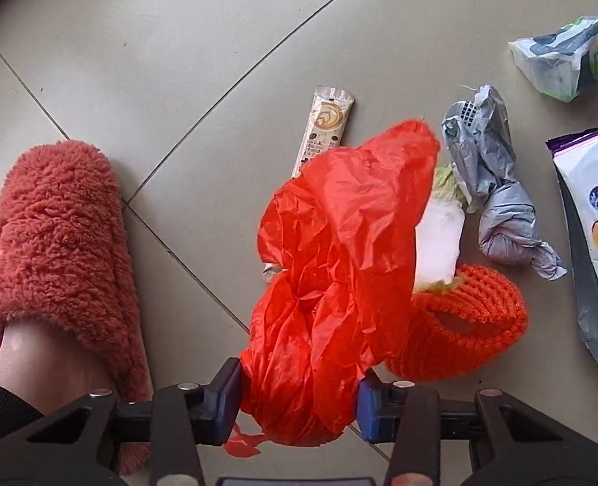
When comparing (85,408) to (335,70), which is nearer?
(85,408)

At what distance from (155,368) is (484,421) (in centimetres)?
24.8

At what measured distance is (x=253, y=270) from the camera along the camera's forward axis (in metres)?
0.27

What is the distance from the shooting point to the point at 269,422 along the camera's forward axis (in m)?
0.12

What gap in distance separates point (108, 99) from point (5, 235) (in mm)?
149

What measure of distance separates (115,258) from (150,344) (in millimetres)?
69

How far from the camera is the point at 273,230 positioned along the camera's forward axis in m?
0.14

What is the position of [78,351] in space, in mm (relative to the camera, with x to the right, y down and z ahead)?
(-130, 62, 209)

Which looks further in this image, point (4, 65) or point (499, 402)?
point (4, 65)

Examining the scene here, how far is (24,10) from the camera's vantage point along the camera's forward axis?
33.3cm

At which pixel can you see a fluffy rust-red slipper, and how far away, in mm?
(59, 257), 211 mm

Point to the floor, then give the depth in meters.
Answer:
[128,43], 0.305 meters

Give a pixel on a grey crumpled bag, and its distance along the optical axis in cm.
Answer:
[494,182], 22.6 cm

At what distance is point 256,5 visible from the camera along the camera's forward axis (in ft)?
0.96

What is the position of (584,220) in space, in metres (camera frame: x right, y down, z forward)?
(0.184, -0.018, 0.215)

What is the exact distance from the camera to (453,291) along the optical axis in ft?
0.67

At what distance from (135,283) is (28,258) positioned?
0.09 m

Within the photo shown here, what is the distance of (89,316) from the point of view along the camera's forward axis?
209 mm

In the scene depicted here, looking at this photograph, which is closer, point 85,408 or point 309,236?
point 85,408

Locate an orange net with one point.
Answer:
[465, 326]

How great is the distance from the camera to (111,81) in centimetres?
30.2
